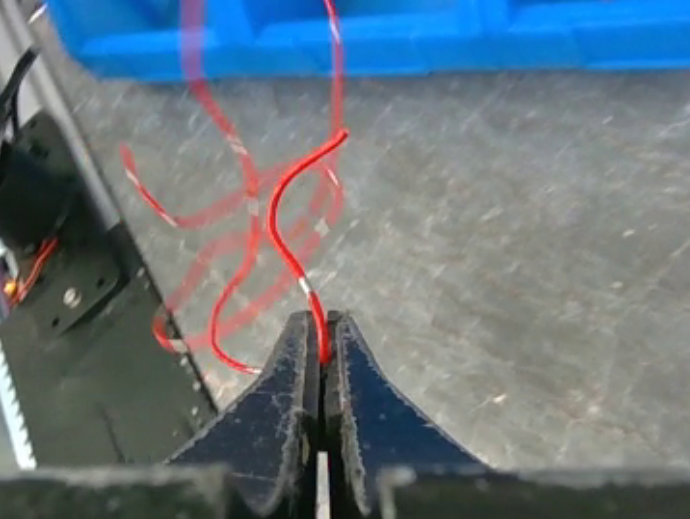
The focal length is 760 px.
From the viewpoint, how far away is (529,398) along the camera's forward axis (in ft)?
1.109

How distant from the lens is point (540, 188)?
375mm

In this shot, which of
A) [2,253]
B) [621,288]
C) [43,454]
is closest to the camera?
[621,288]

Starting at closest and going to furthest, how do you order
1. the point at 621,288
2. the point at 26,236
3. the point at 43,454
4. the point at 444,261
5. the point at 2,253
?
the point at 621,288, the point at 444,261, the point at 43,454, the point at 26,236, the point at 2,253

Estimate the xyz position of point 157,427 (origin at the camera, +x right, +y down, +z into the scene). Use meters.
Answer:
(-0.105, 0.093, 0.420)

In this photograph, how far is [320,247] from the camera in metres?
0.420

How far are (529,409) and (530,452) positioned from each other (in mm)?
18

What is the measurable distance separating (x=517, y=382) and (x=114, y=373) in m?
0.240

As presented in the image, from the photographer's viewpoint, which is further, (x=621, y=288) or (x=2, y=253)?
(x=2, y=253)

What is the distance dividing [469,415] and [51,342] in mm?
280

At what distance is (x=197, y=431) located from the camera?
40.9cm

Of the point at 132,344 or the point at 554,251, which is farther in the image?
the point at 132,344

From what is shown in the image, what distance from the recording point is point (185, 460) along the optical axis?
8.1 cm

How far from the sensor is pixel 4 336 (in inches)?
19.78

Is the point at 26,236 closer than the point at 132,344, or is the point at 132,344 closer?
the point at 132,344

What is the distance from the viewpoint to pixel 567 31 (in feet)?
1.119

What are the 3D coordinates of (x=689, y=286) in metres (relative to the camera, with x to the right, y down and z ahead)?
(0.148, 0.012, 0.326)

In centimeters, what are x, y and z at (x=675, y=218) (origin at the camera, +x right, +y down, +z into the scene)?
(14.9, -1.8, 34.0)

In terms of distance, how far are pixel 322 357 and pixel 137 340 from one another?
0.355 m

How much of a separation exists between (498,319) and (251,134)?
0.686ft

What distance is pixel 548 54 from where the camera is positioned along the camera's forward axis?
0.360 meters

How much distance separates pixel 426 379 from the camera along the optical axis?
36.3cm

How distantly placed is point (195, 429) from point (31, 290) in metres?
0.175
